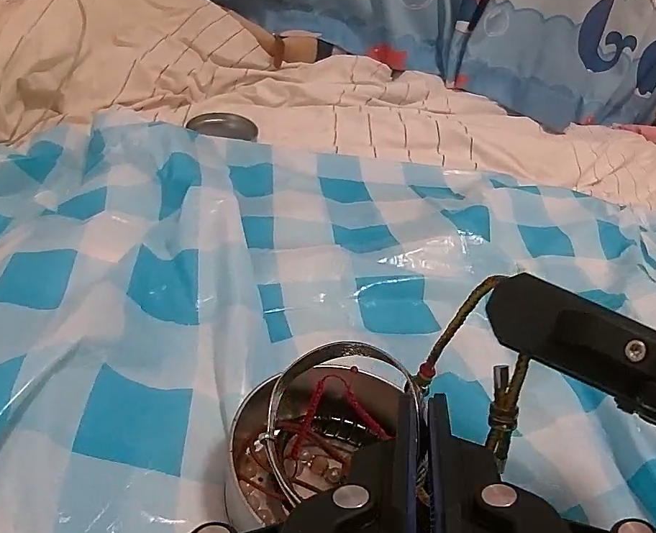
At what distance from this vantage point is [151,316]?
263 millimetres

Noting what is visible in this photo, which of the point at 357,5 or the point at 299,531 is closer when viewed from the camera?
the point at 299,531

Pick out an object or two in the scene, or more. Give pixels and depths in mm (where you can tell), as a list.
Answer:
- round shiny metal tin [274, 440]
- blue-and-white checked plastic sheet [94, 296]: 238 mm

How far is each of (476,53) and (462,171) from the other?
0.481 meters

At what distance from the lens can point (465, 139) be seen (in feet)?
2.203

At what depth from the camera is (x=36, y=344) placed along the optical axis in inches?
7.78

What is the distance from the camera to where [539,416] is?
0.238 meters

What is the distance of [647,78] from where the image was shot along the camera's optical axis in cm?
96.5

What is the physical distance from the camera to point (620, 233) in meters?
0.473

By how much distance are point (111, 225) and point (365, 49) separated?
0.786 meters

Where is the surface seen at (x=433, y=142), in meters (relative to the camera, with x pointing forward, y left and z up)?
(0.658, -0.158, 0.194)

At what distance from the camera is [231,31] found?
0.804 m

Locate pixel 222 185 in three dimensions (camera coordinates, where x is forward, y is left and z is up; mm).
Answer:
(350, 87, 66)

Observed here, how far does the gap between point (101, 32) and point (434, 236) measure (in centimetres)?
65.9

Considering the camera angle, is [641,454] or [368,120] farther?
[368,120]

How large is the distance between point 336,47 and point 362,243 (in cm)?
67.8

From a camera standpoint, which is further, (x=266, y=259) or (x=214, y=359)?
(x=266, y=259)

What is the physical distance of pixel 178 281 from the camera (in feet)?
0.958
